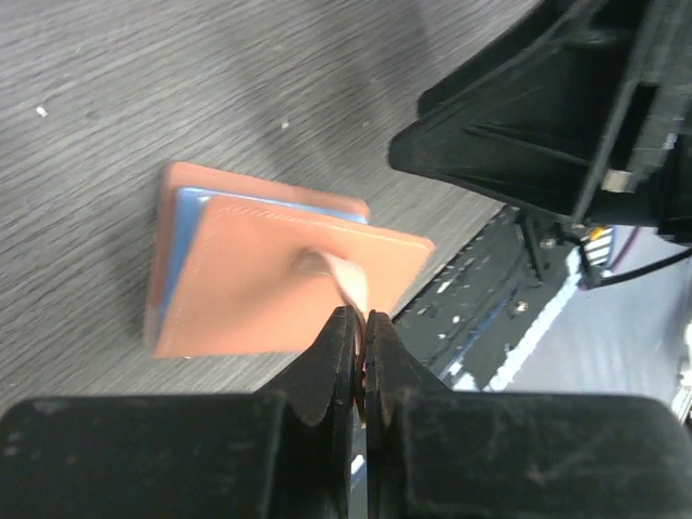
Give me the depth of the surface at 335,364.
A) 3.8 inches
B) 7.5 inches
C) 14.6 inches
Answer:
A)
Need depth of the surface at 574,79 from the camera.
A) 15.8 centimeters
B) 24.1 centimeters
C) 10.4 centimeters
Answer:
A)
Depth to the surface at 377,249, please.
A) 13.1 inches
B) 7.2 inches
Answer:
B)
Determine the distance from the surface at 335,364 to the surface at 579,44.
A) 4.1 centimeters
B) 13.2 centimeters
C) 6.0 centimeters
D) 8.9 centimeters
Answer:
B)
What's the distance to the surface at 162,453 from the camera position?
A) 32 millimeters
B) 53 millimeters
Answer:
A)
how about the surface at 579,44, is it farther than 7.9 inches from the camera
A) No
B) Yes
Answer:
A)
